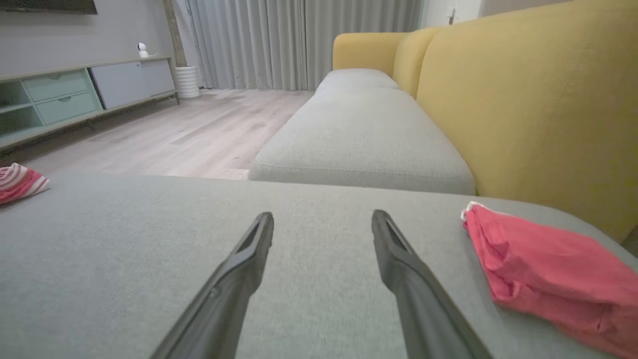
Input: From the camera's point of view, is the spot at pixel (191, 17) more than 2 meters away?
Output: Yes.
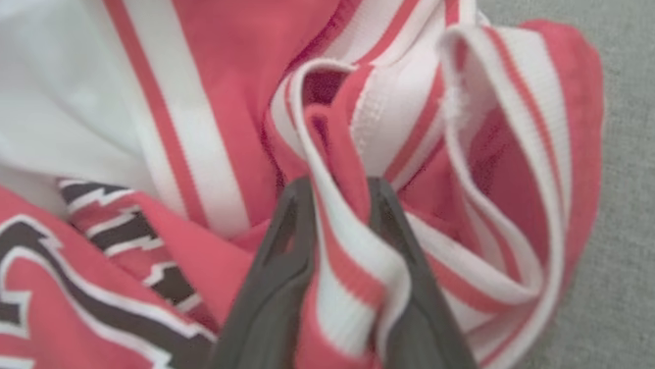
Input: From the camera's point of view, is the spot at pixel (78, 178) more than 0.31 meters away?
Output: No.
